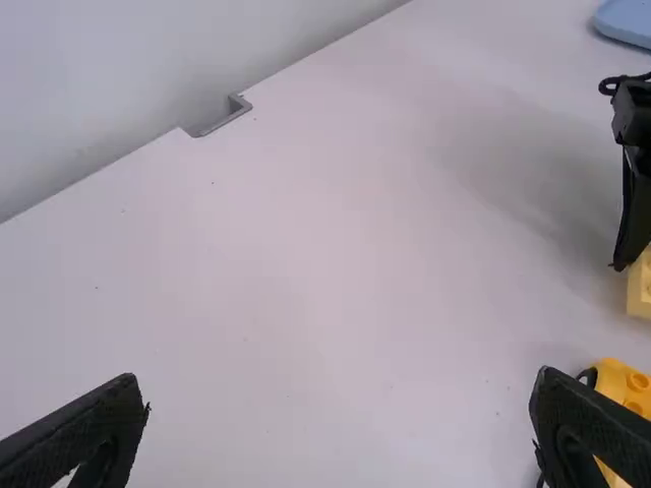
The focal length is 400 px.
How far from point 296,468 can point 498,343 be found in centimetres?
13.4

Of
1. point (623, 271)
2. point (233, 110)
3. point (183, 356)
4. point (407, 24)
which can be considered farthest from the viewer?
point (407, 24)

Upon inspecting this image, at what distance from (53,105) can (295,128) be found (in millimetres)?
194

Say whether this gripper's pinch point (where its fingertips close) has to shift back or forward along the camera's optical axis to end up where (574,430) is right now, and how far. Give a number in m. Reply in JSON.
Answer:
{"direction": "back", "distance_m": 0.018}

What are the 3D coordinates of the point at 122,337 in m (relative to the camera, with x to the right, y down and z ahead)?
(-0.133, 0.056, 0.247)

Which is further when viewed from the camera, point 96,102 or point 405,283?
point 96,102

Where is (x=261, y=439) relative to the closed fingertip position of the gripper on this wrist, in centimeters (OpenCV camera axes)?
(-3.9, 6.7, 11.4)

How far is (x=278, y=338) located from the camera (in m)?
0.24

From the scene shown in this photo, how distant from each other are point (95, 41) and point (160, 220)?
0.15 m

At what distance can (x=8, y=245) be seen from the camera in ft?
0.97

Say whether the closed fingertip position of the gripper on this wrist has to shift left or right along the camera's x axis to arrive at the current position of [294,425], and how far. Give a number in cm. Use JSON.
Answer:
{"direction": "left", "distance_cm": 2.2}

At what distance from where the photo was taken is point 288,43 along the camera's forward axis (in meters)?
0.43

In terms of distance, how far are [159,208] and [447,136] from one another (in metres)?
0.25

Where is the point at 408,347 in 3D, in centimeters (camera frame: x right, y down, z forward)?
(4.4, 5.9, 23.6)

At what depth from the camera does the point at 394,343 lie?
0.781ft

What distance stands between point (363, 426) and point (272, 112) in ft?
0.95

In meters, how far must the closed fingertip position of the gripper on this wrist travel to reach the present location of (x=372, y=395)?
0.14

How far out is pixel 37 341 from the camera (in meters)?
0.25

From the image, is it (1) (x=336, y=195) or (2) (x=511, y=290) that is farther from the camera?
(1) (x=336, y=195)

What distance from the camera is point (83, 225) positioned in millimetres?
304

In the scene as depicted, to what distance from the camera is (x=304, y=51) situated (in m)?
0.46

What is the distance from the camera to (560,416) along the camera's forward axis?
82 millimetres

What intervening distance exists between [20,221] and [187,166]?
5.28 inches

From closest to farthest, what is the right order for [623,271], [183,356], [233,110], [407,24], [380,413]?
1. [380,413]
2. [183,356]
3. [623,271]
4. [233,110]
5. [407,24]

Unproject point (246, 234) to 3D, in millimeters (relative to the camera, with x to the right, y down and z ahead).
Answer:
(-64, -10, 292)

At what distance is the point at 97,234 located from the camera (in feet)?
0.98

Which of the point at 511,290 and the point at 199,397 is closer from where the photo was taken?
the point at 199,397
